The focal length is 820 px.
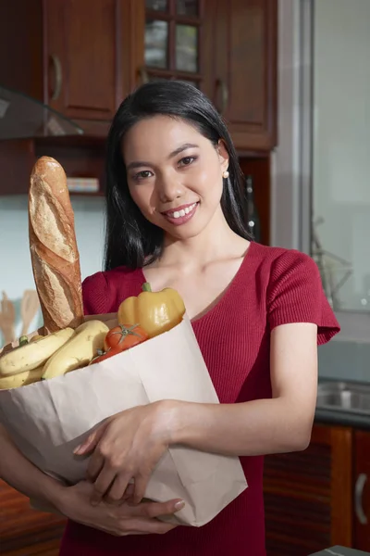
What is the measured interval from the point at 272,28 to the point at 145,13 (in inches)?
25.7

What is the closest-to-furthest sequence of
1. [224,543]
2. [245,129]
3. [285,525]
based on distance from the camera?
1. [224,543]
2. [285,525]
3. [245,129]

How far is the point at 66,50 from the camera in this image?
2508 millimetres

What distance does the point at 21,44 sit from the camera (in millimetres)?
2500

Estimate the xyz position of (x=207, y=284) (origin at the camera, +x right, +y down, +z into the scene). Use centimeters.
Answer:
(4, 1, 133)

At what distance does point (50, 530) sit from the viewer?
96.3 inches

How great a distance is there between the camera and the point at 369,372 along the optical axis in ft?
9.84

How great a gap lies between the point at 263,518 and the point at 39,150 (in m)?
1.83

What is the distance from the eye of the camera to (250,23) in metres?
3.15

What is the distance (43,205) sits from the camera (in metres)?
1.16

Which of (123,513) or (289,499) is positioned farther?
(289,499)

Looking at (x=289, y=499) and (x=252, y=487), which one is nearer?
(x=252, y=487)

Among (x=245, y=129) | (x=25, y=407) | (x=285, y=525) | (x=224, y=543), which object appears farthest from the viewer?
(x=245, y=129)

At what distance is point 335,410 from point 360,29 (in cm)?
154

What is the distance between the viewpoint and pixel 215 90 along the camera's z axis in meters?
3.04

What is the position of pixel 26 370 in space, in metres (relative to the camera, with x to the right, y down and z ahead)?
(-0.20, 0.11, 1.02)

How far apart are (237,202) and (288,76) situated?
1989 mm

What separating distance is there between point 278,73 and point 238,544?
2383 millimetres

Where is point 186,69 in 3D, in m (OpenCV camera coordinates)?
(0.01, -0.76, 2.96)

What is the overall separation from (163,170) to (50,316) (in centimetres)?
27

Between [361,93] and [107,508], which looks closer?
[107,508]

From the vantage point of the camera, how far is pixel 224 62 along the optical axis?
10.0ft

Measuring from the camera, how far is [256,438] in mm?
1083
